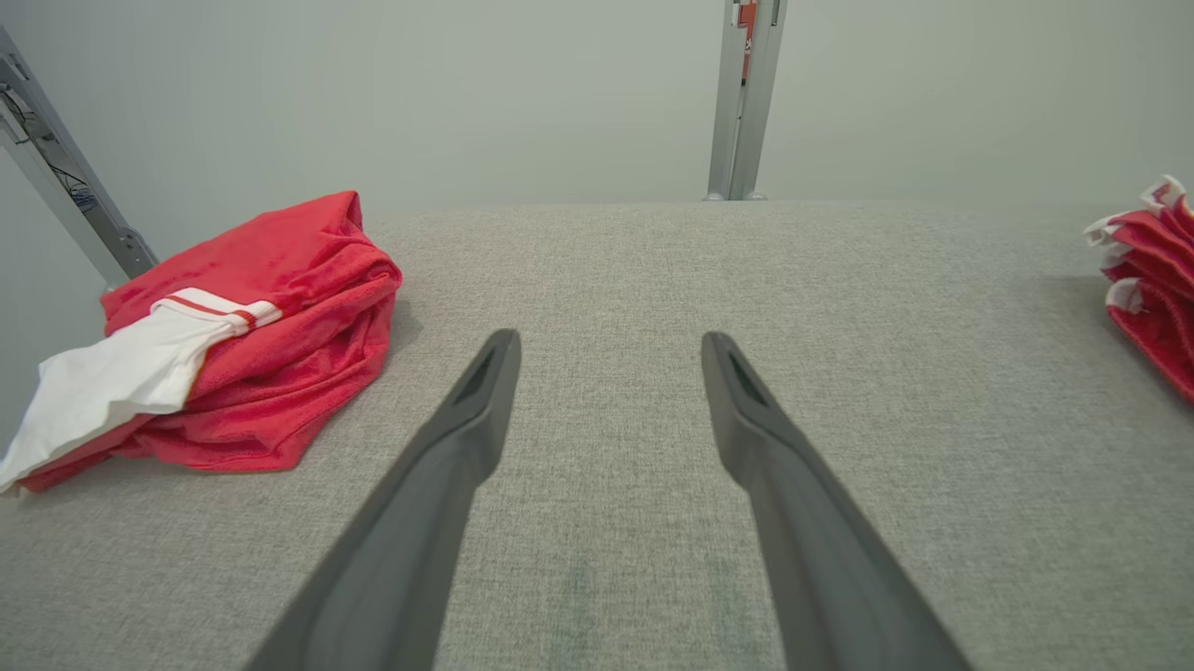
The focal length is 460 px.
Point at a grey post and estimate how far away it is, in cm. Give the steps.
Pixel: (754, 95)
Endpoints: (717, 97), (769, 102)
Span in pixels = √((769 - 717)² + (102 - 97)²) = 52 px
True span ≈ 7.4 cm
Distance = focal length · true span / span in pixels = 460 · 7.4 / 52 = 65.5 cm
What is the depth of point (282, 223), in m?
0.241
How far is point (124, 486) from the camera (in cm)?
19.2
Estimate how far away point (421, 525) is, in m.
0.063
